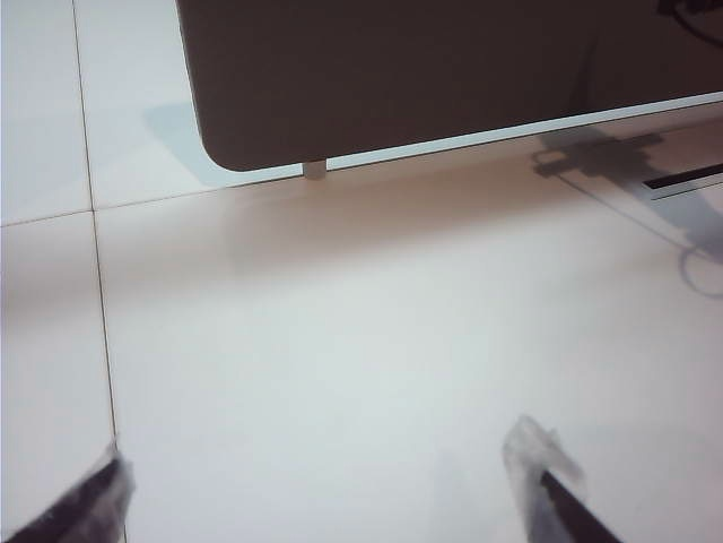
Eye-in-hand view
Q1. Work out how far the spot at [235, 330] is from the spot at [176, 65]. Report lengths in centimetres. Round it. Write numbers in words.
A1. forty-eight centimetres

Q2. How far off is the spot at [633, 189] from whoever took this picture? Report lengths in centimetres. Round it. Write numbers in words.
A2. fifty-three centimetres

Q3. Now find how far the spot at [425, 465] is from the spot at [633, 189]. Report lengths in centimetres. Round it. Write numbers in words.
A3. thirty-eight centimetres

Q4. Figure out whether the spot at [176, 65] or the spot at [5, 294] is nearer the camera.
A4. the spot at [5, 294]

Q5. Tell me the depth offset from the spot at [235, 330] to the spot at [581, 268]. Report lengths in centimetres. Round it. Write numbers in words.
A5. seven centimetres

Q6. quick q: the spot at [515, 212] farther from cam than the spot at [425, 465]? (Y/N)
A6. Y

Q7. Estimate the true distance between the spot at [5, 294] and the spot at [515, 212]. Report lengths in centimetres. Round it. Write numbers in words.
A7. forty-two centimetres

